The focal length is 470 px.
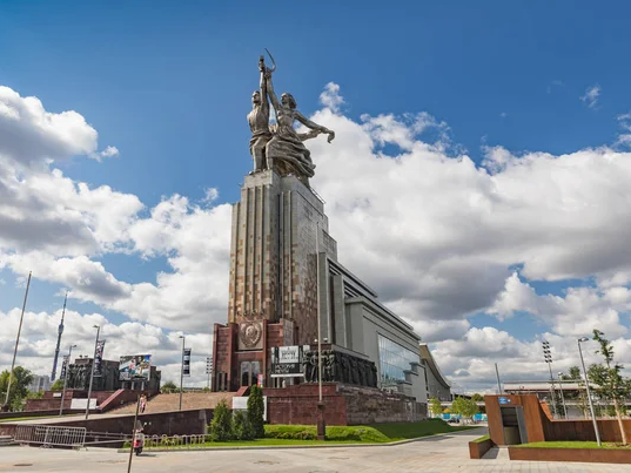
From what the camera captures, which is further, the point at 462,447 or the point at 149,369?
the point at 149,369

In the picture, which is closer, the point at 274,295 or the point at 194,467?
the point at 194,467

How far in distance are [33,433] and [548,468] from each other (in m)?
29.6

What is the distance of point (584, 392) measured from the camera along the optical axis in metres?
71.1

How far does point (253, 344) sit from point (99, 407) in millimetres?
20968

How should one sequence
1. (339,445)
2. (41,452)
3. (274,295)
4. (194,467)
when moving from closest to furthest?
(194,467)
(41,452)
(339,445)
(274,295)

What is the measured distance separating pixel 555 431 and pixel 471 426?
1923 inches

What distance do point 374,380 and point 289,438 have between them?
25757mm

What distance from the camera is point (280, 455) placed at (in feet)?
90.5

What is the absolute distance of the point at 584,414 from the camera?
72907 millimetres

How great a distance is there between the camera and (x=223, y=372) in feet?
217

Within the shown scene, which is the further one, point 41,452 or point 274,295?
point 274,295

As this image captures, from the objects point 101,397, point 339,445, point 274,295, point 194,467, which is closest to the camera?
point 194,467

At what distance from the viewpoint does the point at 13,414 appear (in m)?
48.1

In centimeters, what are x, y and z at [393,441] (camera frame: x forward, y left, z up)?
(3899, -639, -1704)

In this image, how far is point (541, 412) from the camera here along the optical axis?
34592 mm

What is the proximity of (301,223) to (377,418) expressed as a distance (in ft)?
111

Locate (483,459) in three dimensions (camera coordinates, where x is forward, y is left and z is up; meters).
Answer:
(26.28, -9.31, -12.42)

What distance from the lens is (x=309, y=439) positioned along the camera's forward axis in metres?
38.9

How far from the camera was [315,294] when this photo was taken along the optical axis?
77.4 meters

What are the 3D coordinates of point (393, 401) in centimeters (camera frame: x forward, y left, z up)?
(5861, -960, -2065)

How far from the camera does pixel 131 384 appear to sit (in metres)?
65.6

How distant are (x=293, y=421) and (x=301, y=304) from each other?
26850mm
